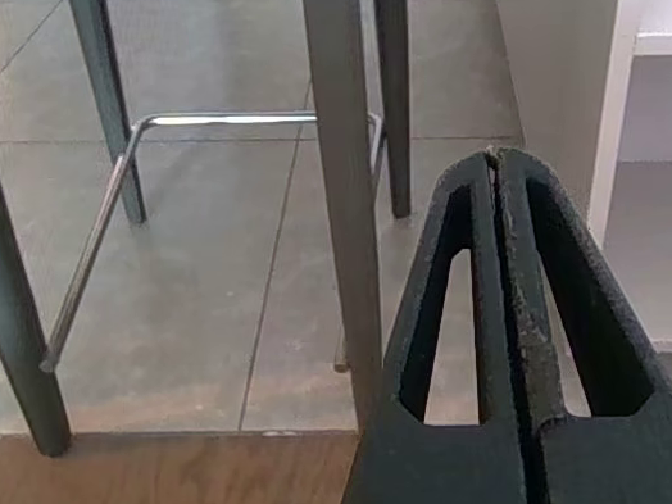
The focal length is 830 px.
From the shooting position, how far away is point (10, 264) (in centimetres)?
82.4

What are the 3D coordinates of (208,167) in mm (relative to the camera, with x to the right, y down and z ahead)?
(-202, -140, 1389)

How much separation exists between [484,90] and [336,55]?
94.2cm

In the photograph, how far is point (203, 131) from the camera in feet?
4.837

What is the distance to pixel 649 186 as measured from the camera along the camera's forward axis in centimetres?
106.0

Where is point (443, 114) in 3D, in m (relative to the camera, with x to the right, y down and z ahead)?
(0.198, -0.248, 1.474)

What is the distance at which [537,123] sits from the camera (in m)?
1.091

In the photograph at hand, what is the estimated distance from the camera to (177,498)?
911 millimetres

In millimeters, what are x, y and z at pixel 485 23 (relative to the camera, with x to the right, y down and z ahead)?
(325, -489, 1730)

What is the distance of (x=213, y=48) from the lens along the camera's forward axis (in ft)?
5.658

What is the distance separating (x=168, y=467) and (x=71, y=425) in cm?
13.8

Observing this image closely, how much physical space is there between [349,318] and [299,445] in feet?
0.707

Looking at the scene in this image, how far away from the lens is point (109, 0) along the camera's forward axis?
1950 mm

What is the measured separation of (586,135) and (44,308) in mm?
758

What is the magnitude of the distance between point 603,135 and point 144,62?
122.0 centimetres

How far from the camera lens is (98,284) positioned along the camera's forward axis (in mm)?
1186

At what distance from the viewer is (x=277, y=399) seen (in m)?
1.002
